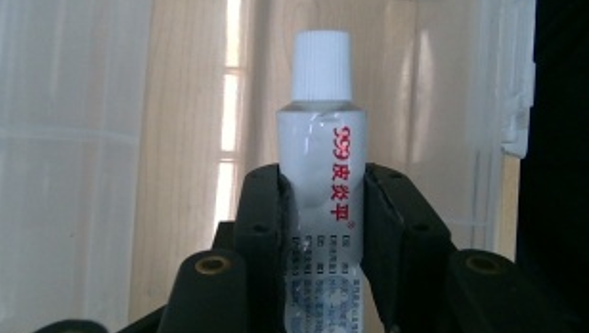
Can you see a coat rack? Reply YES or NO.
NO
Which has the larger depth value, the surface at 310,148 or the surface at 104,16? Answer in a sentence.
It would be the surface at 104,16.
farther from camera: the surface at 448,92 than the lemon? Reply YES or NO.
I don't see any lemon in this image.
